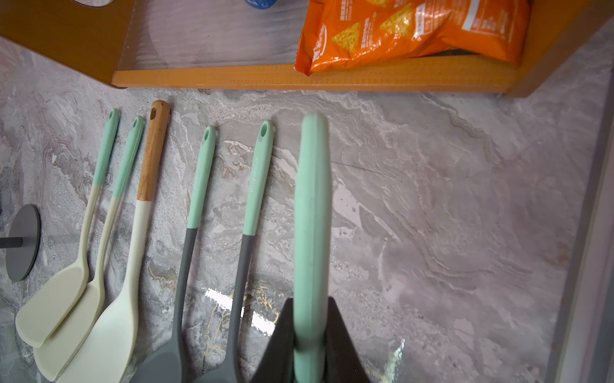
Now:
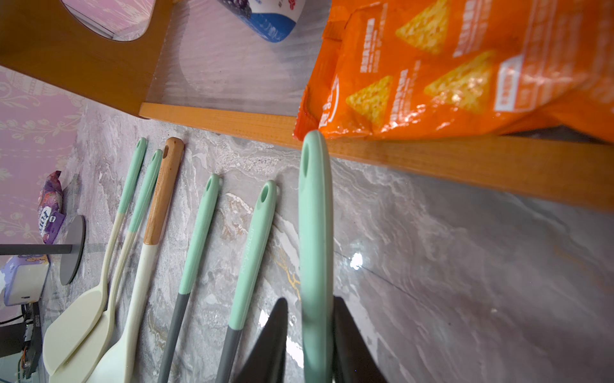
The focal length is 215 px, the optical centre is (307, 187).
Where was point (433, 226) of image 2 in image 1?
[388, 127]
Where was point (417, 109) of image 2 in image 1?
[376, 40]
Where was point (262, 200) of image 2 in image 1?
[262, 135]
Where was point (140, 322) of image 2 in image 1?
[140, 275]
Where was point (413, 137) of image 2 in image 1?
[374, 59]
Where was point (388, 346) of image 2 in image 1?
[366, 207]
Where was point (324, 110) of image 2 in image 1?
[315, 49]
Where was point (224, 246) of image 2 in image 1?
[226, 184]
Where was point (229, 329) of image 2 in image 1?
[245, 237]
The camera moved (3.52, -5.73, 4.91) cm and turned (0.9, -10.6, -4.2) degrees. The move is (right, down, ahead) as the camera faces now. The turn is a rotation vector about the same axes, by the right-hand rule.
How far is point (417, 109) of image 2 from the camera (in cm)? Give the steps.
In image 1: (376, 40)
Lens distortion: small, but non-square pixels can throw off triangulation
Depth ≈ 8.6 cm
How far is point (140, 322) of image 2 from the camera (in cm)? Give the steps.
In image 1: (140, 275)
Lens distortion: small, but non-square pixels can throw off triangulation
Depth ≈ 26.6 cm
